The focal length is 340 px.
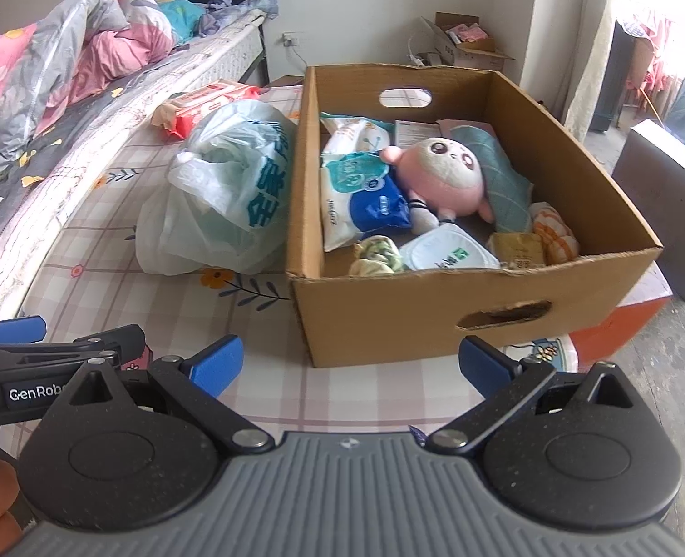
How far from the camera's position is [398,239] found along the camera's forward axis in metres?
0.315

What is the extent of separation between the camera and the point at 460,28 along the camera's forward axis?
1.384m

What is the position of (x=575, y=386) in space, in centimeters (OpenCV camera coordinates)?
(6.1, 3.0, 7.1)

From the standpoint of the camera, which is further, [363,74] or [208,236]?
[363,74]

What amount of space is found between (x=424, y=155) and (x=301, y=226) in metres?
0.183

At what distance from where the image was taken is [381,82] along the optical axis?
427 mm

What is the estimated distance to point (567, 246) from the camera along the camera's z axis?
0.265 m

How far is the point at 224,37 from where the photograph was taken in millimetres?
1000

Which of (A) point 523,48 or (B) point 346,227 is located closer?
(B) point 346,227

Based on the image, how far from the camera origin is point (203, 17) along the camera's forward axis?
1067 millimetres

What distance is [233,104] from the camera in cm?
33.3

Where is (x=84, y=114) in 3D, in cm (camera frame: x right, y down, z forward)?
(-69.0, -41.9, 62.1)

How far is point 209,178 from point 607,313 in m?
0.385

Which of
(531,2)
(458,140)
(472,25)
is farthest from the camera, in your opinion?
(472,25)

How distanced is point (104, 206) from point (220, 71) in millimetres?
900

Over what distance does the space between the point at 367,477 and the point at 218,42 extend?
1.334 meters

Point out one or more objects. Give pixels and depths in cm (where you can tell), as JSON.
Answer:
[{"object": "pink plush toy", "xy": [441, 173], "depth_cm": 31.0}, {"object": "knotted pale plastic bag", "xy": [218, 191], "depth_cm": 26.2}, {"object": "cardboard box", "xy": [381, 314], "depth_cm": 20.3}, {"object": "green cloth", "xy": [495, 169], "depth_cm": 32.3}, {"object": "red wipes pack", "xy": [209, 101], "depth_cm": 51.6}, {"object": "dark block", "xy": [663, 201]}]

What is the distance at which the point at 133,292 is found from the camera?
319 millimetres
